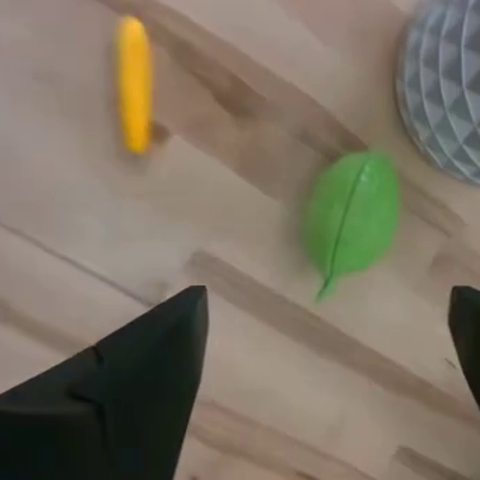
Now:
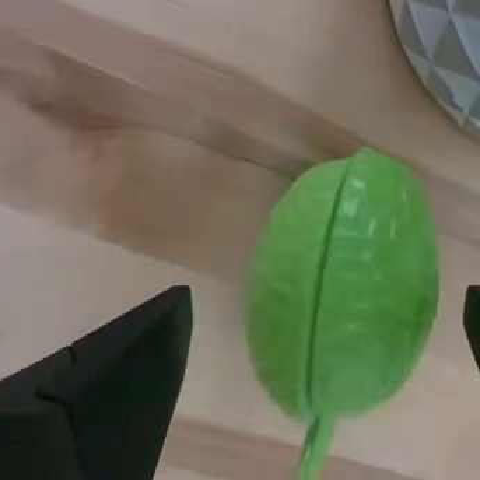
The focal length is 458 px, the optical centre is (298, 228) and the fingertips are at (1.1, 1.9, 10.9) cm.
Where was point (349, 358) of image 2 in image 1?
[357, 236]
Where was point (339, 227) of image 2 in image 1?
[358, 186]
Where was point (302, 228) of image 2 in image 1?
[338, 184]
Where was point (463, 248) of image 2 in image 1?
[413, 216]
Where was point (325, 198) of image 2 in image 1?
[351, 172]
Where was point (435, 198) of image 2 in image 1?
[403, 186]
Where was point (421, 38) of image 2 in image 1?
[408, 104]
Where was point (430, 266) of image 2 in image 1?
[393, 218]
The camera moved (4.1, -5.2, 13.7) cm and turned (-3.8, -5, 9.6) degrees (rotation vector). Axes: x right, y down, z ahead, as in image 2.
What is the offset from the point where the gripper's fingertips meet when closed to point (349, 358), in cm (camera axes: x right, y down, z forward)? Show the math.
Same point in image 1: (357, 236)
Lens distortion: small
With the camera's turn undone = (357, 236) rotated by (3.8, 5, -9.6) degrees = (396, 192)
Shift in y = 192 − 358 = -166 px
Pixels from centre = 192 − 228 = -36 px
Depth = (focal length × move down − pixels from centre × move ahead) / shift = (458 × (-5.2) − (-36) × 13.7) / (-166) = (-2381.6 − (-493.2)) / (-166) = -1888.4 / (-166) = 11.4 cm
Right of the camera = (x − centre x) × depth / focal length = (349 − 298) × 11.4 / 458 = 1.3 cm
Down from the camera = (y − centre y) × depth / focal length = (358 − 228) × 11.4 / 458 = 3.2 cm
From the fingertips = (right, down, depth) − fingertips = (1.3, 3.2, 11.4) − (1.1, 1.9, 10.9) = (0.2, 1.3, 0.5) cm
If I closed now, would that point be between the fingertips? maybe
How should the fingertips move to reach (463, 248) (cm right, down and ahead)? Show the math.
Same point in image 1: (413, 216)
Lens distortion: small
With the camera's turn undone = (413, 216) rotated by (3.8, 5, -9.6) degrees = (451, 162)
Shift in y = 162 − 248 = -86 px
Pixels from centre = 162 − 228 = -66 px
Depth = (focal length × move down − pixels from centre × move ahead) / shift = (458 × (-5.2) − (-66) × 13.7) / (-86) = (-2381.6 − (-904.2)) / (-86) = -1477.4 / (-86) = 17.2 cm
Right of the camera = (x − centre x) × depth / focal length = (463 − 298) × 17.2 / 458 = 6.2 cm
Down from the camera = (y − centre y) × depth / focal length = (248 − 228) × 17.2 / 458 = 0.8 cm
From the fingertips = (right, down, depth) − fingertips = (6.2, 0.8, 17.2) − (1.1, 1.9, 10.9) = (5.1, -1.1, 6.3) cm
If I closed now, would that point be between the fingertips? no
